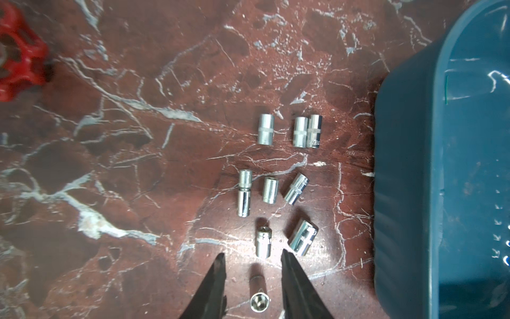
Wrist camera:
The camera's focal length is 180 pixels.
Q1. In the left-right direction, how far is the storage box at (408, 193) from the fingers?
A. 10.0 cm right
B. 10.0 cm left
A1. A

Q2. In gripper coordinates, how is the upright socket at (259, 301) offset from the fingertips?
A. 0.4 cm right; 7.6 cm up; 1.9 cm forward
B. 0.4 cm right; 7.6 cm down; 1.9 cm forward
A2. B

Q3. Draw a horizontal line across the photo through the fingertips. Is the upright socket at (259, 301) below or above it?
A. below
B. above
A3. A

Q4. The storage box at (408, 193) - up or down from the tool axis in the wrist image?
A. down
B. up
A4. B

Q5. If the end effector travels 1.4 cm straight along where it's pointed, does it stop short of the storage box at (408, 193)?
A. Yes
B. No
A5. A

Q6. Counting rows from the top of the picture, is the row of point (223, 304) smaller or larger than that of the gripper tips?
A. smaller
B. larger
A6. B

